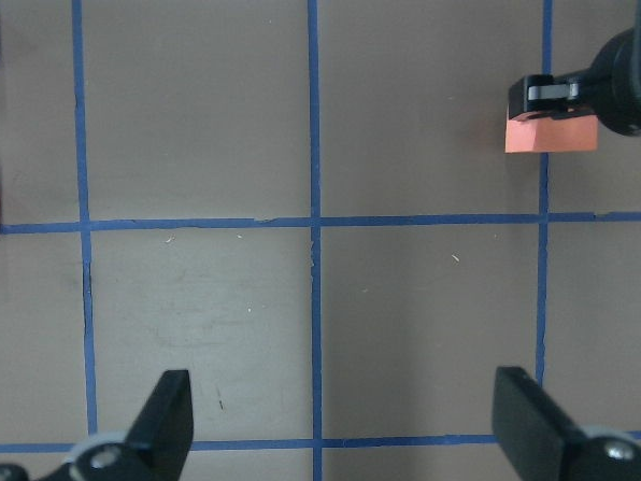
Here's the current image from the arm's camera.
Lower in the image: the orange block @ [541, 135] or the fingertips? the fingertips
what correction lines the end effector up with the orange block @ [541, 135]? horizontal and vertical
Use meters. 0.193 m to the right, then 0.085 m up
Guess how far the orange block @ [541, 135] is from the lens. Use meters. 0.450 m
